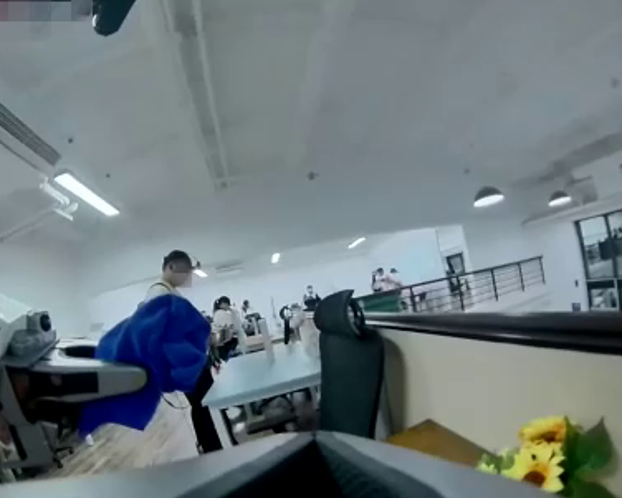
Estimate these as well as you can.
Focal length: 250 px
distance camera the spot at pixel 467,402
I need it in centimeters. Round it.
44 centimeters
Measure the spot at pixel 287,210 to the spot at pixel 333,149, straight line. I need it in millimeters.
1215 millimeters
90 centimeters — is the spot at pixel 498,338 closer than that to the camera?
Yes
